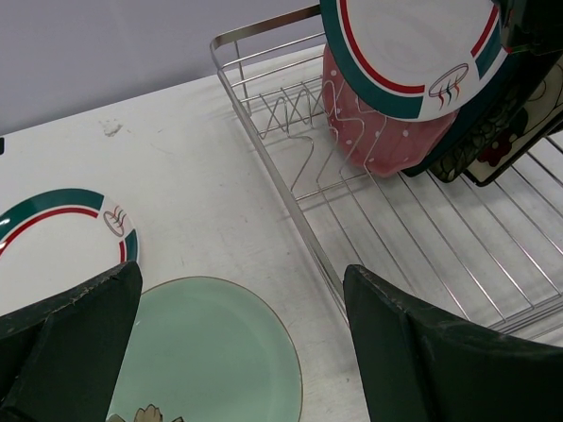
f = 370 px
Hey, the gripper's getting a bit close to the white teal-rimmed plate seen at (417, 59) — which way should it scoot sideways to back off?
Left

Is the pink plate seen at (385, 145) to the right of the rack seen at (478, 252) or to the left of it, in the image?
Left

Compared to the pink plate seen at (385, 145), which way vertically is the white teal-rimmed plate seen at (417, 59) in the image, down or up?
Up

